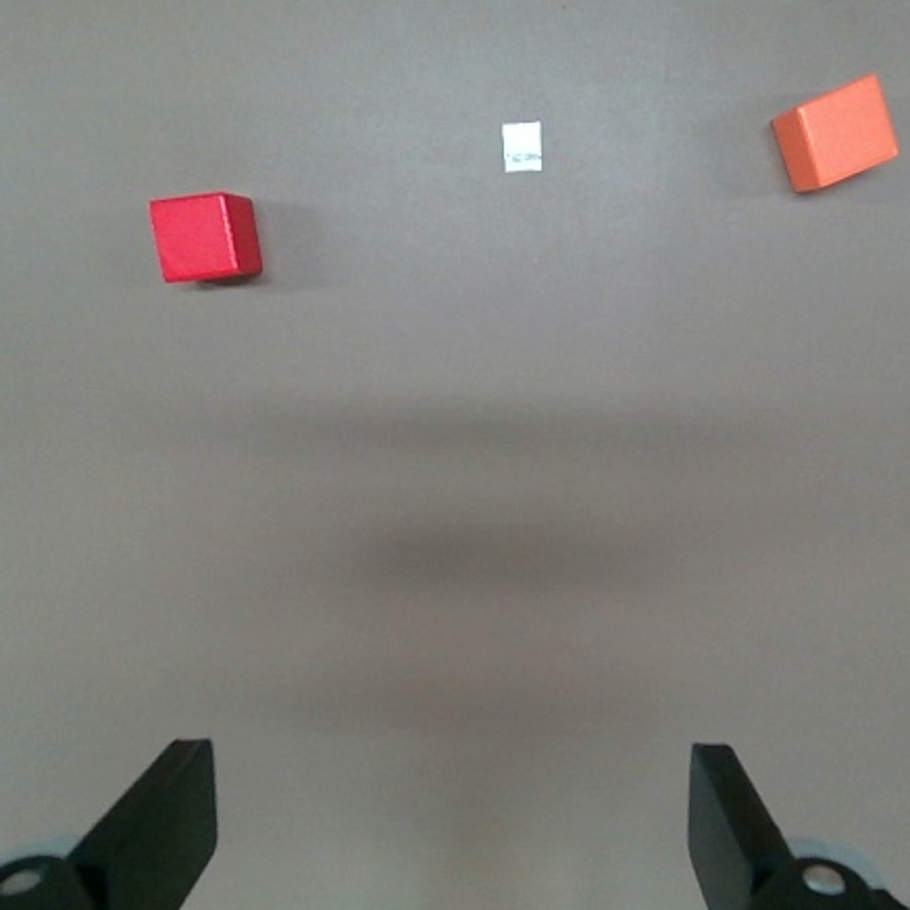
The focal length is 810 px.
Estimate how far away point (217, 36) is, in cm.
50.1
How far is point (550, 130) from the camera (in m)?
0.513
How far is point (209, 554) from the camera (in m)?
0.592
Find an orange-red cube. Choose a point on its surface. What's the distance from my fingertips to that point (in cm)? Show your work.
Where the fingertips would meet: at (455, 761), depth ~ 16.4 cm
Orange-red cube: at (833, 134), depth ~ 47.4 cm
Forward = object depth - fingertip depth = 47.4 - 16.4 = 31.0 cm
Right of the fingertips ~ 20.4 cm
Down from the fingertips ~ -25.3 cm
Distance = sqrt(forward**2 + right**2 + down**2) = sqrt(31.0**2 + 20.4**2 + (-25.3)**2) = 44.9 cm
